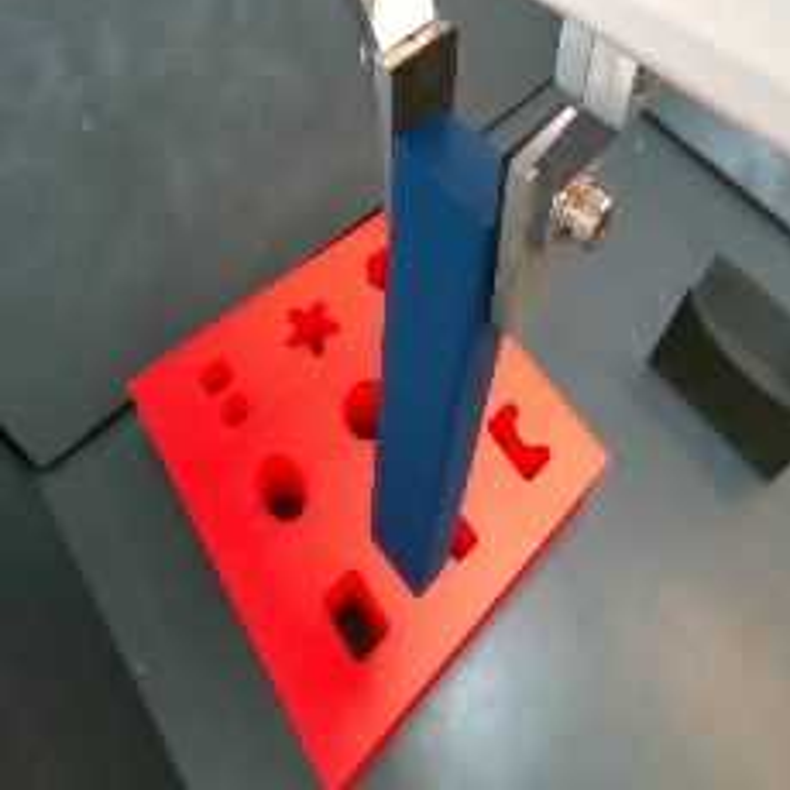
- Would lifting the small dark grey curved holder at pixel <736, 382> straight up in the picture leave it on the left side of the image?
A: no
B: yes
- A: no
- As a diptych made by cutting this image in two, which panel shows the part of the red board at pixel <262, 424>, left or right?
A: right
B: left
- B: left
